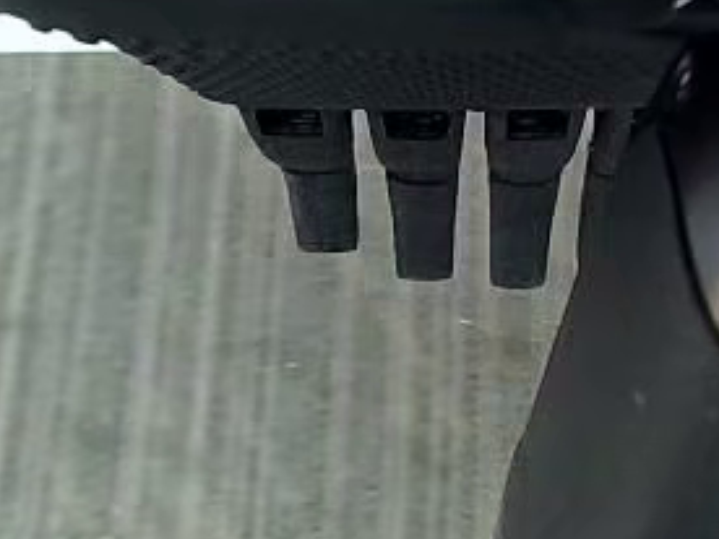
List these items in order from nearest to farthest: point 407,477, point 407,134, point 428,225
point 407,134
point 428,225
point 407,477

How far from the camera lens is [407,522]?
0.562m

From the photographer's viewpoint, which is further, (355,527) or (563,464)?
(355,527)

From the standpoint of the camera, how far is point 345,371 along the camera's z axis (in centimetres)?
58.9

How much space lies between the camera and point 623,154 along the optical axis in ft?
0.207

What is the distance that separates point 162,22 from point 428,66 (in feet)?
0.078

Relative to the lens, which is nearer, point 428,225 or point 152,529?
point 428,225

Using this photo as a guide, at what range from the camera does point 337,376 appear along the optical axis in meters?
0.590

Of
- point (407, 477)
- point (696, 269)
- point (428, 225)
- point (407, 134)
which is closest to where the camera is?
point (696, 269)

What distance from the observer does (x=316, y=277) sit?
607 mm

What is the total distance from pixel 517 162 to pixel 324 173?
0.121 ft

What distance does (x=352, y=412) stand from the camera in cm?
58.3

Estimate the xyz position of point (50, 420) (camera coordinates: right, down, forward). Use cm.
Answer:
(-22.4, 11.2, 63.0)

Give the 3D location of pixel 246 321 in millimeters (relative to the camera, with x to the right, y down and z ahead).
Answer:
(-82, 40, 612)

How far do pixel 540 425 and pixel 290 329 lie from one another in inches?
21.02

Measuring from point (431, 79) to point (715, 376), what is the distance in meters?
0.042

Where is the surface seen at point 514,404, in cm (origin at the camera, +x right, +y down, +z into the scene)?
(11.3, 9.9, 56.0)

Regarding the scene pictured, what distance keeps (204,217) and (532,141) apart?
533mm

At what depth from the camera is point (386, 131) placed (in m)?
0.128

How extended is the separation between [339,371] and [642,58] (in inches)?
21.06

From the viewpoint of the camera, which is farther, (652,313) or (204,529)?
(204,529)

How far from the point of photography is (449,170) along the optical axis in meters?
0.147

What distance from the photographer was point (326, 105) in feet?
0.303
